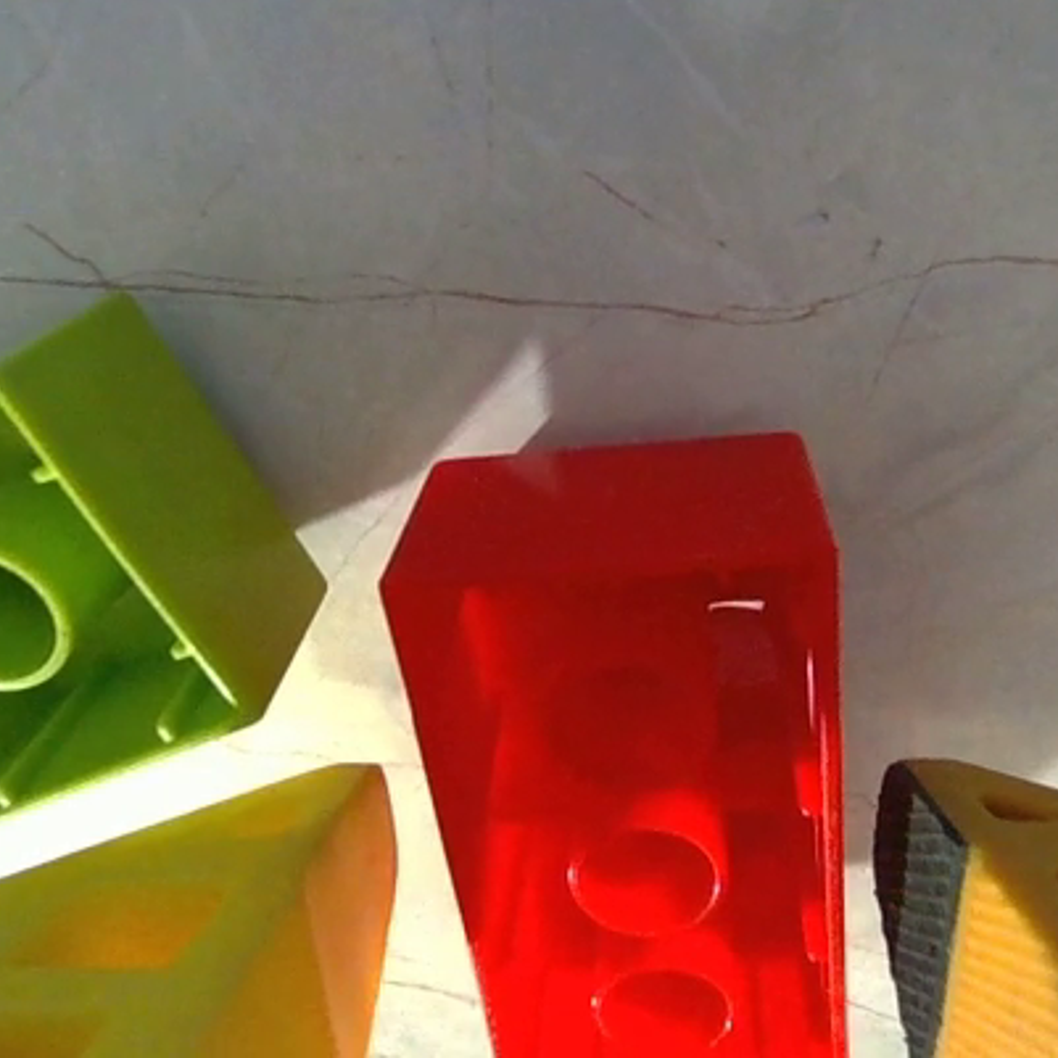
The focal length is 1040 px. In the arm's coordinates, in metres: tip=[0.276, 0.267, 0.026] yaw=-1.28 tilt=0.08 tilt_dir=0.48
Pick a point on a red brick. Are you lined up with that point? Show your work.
Red brick: pixel (621, 689)
Going straight down, the gripper lands at: (637, 819)
Gap right in the picture ≈ -0.002 m
Gap up in the picture ≈ 0.019 m
Picture right, in the arm's axes = (cos(yaw), sin(yaw)) = (cos(-1.28), sin(-1.28)) = (0.287, -0.958)
Picture up, in the arm's axes = (-sin(yaw), cos(yaw)) = (0.958, 0.287)
Move = gap right * picture right + gap up * picture up = -0.002 * (0.287, -0.958) + 0.019 * (0.958, 0.287) = (0.018, 0.007) m
Target = tip + move = (0.276, 0.267) + (0.018, 0.007) = (0.294, 0.274) m
Distance to move = sqrt(0.018^2 + 0.007^2) = 0.019 m
Lined up (within 0.02 m)? 0.019 < 0.02, so yes
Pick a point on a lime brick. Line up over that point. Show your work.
Lime brick: pixel (27, 584)
Going straight down, the gripper lands at: (637, 819)
Gap right in the picture ≈ -0.047 m
Gap up in the picture ≈ 0.027 m
Picture right, in the arm's axes = (cos(yaw), sin(yaw)) = (cos(-1.28), sin(-1.28)) = (0.287, -0.958)
Picture up, in the arm's axes = (-sin(yaw), cos(yaw)) = (0.958, 0.287)
Move = gap right * picture right + gap up * picture up = -0.047 * (0.287, -0.958) + 0.027 * (0.958, 0.287) = (0.012, 0.053) m
Target = tip + move = (0.276, 0.267) + (0.012, 0.053) = (0.288, 0.320) m
Distance to move = sqrt(0.012^2 + 0.053^2) = 0.054 m
Lined up to begin with (within 0.02 m)? 0.054 >= 0.02, so no
